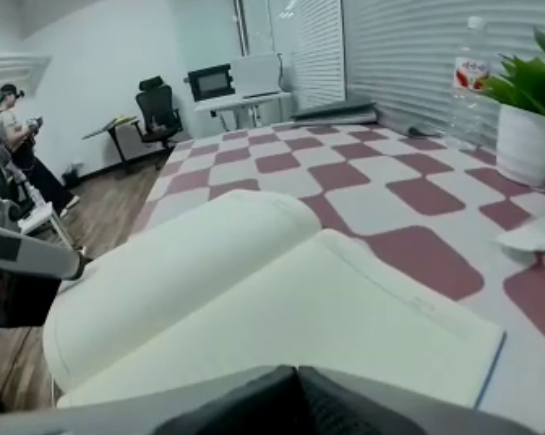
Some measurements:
Q1. Depth difference? pixel <506, 245> vs. pixel <274, 348>. I need it in cm.
A1. Roughly 3.9 cm.

Q2. Length of the straight line joining pixel <291, 161> and pixel <284, 125>? I need it in cm.
A2. Roughly 30.5 cm.

Q3. Tell me how much more distant pixel <91, 73> is than pixel <510, 155>. I need it in cm.
A3. Roughly 267.9 cm.

Q4. Tell me the distance from the viewpoint to pixel <291, 161>. I need it in cm.
A4. Roughly 38.2 cm.

Q5. what depth is pixel <211, 68> at
I need it in cm.
A5. Roughly 177.3 cm.

Q6. the camera and pixel <284, 125> less than 100 cm apart? Answer yes or no.
A6. Yes.

